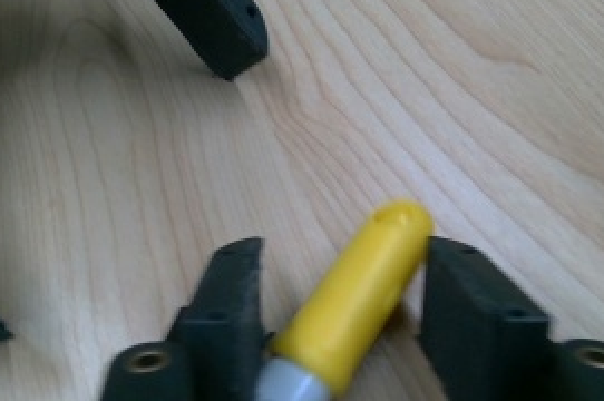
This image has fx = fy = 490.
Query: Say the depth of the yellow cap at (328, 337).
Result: ~8.3cm
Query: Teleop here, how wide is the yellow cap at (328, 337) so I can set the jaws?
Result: ~1.3cm
